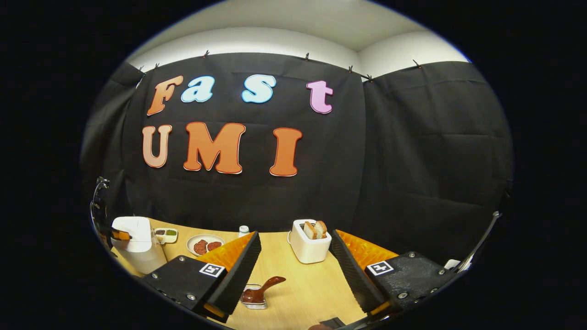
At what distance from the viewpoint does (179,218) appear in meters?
0.677

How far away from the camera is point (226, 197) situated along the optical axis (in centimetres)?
76.0

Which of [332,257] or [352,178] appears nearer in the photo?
[332,257]

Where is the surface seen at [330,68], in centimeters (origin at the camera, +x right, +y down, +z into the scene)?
(24.9, -83.3, 82.9)

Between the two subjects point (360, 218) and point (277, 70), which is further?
point (360, 218)

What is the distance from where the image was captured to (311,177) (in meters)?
0.866

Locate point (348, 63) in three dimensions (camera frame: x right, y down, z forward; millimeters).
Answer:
(515, -1183, 1041)

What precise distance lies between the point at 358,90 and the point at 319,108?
1.455 ft

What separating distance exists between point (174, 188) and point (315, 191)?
89.3 cm

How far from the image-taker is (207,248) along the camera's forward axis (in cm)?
49.3

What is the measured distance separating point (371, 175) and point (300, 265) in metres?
0.743

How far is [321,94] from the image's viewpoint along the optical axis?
2.698 feet

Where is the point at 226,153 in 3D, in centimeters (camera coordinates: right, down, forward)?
(-37.9, -9.1, 72.9)

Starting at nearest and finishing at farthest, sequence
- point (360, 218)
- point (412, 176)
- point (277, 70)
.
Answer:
point (412, 176), point (277, 70), point (360, 218)

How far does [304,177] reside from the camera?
2.813ft

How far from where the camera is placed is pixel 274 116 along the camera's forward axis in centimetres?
77.4

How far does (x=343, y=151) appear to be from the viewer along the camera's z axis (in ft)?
2.942

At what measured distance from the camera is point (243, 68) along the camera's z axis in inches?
26.59

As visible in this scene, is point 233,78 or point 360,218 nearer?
point 233,78

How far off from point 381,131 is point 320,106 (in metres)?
0.448

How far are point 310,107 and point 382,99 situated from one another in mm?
558

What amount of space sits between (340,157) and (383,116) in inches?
18.26

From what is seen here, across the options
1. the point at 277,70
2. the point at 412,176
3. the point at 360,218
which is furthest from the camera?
the point at 360,218
